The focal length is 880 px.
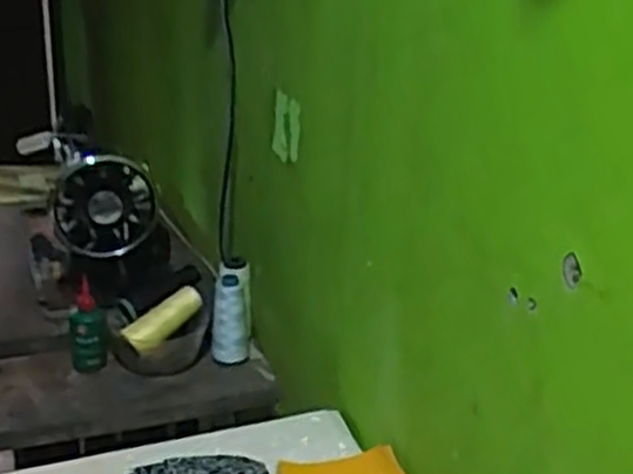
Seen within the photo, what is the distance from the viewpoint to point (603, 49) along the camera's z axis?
52.2 centimetres

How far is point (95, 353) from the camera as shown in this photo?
1.072 meters

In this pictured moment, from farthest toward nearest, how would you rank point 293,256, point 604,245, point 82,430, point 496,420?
point 293,256
point 82,430
point 496,420
point 604,245

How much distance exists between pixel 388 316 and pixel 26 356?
0.495 meters

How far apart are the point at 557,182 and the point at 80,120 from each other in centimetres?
100.7

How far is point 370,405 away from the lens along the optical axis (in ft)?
3.144

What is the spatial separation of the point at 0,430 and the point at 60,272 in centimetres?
31.7

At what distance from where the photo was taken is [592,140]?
55.0cm

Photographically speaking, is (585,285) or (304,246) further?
(304,246)

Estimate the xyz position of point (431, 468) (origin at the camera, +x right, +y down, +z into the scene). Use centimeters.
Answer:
(10.8, 21.7, 81.4)

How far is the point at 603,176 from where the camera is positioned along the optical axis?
0.541 m

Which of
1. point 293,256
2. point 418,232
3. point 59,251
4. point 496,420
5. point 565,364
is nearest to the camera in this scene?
point 565,364

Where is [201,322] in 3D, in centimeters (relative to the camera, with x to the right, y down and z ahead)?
(-14.2, 10.5, 108.4)

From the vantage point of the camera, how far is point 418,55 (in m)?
0.720

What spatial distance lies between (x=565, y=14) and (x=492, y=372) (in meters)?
0.279

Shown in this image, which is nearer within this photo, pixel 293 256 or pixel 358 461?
pixel 358 461

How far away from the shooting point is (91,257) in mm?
1157

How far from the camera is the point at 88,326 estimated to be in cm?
106.5

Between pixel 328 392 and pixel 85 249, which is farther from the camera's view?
pixel 85 249

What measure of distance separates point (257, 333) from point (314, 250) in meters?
0.168

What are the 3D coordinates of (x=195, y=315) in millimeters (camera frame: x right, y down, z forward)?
(-149, 96, 1086)

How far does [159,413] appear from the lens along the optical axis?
102.0 centimetres

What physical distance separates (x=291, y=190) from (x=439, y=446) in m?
0.454
